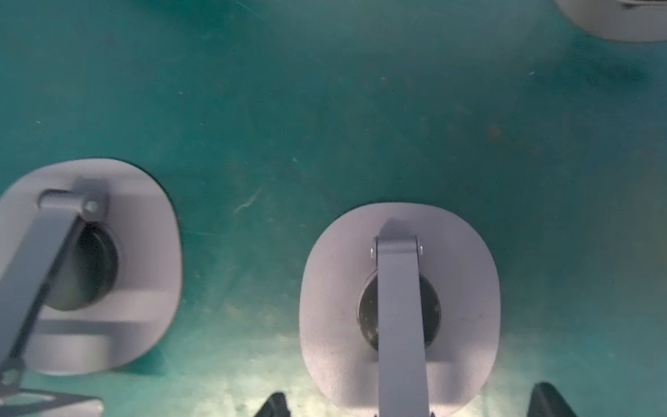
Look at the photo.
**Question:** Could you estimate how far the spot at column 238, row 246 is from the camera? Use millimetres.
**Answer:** approx. 175 millimetres

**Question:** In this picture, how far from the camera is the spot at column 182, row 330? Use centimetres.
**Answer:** approx. 17.8 centimetres

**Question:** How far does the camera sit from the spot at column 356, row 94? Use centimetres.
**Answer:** approx. 16.9 centimetres

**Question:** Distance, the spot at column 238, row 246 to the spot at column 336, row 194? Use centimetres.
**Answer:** approx. 4.7 centimetres

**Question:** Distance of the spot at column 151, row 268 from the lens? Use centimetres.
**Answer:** approx. 17.9 centimetres

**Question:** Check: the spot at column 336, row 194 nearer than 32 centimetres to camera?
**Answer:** yes

